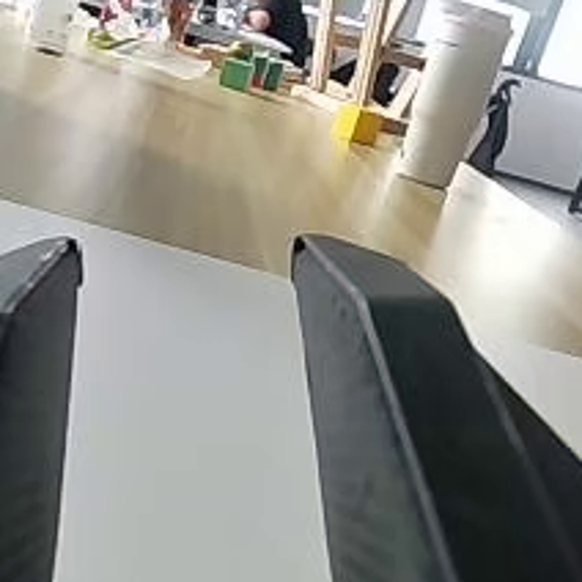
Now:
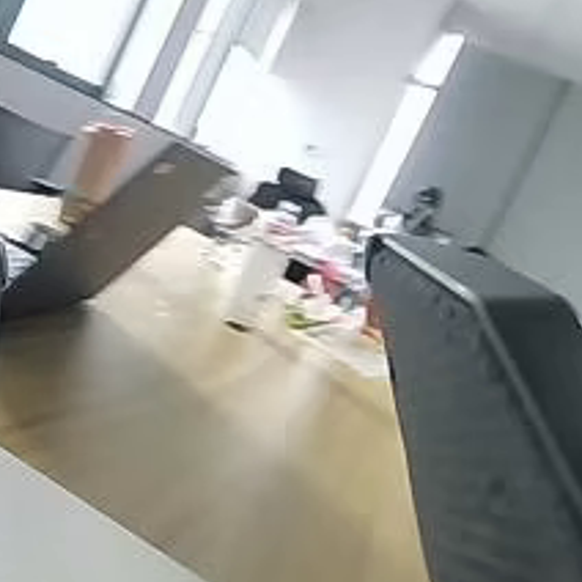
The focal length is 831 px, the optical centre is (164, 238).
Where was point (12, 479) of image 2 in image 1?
out of view
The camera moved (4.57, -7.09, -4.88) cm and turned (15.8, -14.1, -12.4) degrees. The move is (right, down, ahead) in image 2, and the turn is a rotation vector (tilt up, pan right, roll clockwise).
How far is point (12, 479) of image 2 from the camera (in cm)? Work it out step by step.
In image 1: out of view, so can't triangulate
Depth ≈ 49.1 cm
